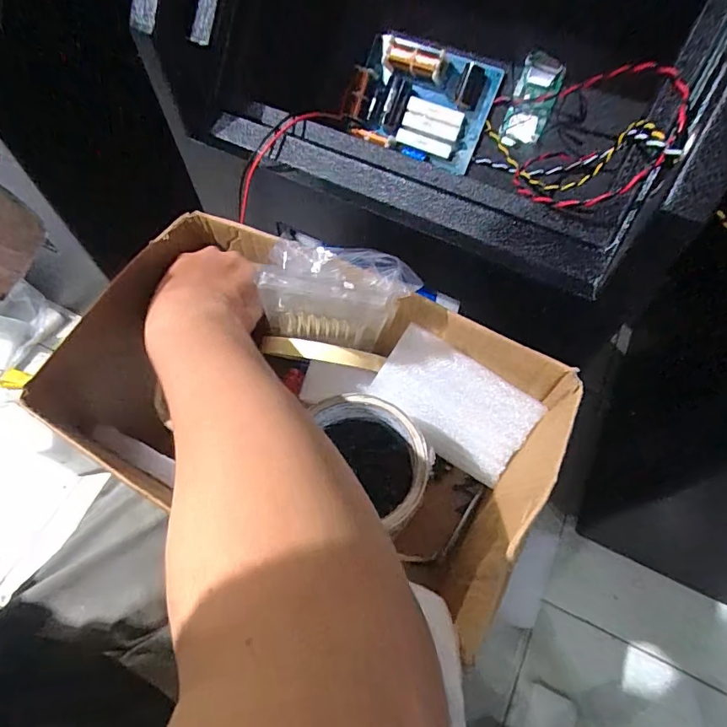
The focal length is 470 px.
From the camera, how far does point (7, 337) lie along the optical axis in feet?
3.075

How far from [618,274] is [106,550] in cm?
44.9

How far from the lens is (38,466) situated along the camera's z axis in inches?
34.41

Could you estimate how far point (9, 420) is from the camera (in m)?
0.910

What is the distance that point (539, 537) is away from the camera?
2.469 ft

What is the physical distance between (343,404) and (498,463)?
122mm

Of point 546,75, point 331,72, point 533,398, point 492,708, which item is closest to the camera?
point 533,398

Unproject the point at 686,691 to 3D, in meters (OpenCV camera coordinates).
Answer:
(0.479, 0.487, 0.704)

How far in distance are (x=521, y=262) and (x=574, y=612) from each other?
633 mm

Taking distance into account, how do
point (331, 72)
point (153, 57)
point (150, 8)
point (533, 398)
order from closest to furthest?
point (533, 398)
point (150, 8)
point (153, 57)
point (331, 72)

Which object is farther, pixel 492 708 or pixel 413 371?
pixel 492 708

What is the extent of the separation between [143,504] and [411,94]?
484 mm

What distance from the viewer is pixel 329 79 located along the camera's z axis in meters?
0.619

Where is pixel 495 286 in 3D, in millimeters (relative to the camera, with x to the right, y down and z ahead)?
(113, -66, 407)

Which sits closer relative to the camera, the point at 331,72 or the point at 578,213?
the point at 578,213

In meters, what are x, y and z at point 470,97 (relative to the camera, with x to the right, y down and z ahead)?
(0.111, -0.277, 0.494)

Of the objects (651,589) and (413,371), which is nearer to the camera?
(413,371)

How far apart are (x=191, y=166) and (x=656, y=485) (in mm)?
636

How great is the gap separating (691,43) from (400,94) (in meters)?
0.265

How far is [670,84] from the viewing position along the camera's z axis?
35.0 centimetres

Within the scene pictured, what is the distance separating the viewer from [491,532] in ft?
0.988

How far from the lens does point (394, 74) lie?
50.8 cm

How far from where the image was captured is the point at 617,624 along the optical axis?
748 mm
